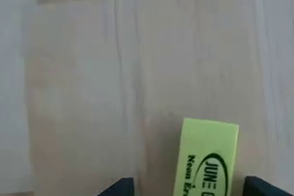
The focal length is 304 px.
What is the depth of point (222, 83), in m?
0.11
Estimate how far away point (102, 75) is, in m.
0.11
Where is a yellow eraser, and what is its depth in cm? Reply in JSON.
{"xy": [202, 187], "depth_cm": 9.9}
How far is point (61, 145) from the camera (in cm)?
10.9
